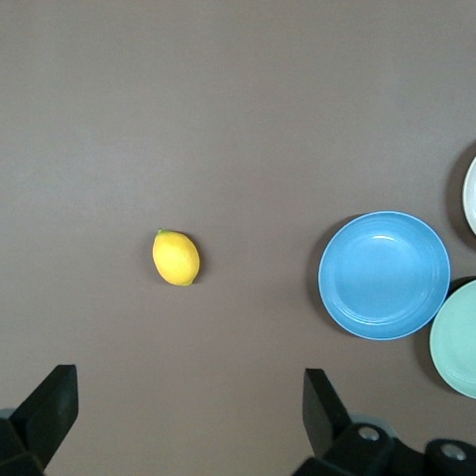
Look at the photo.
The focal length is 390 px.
Operator: Gripper needs to go left or right to reach the lemon at [176, 255]?
Robot: Left.
Operator: How much up-down offset separates the lemon at [176, 255] from the TCP's approach line in the tool frame, in centimetres?
Robot: Up 0.9 centimeters.
Operator: Along the gripper's pointing direction, would the lemon at [176, 255] lie beyond a 27 centimeters advance? Write 1 for yes and 0 for no.
Robot: 1
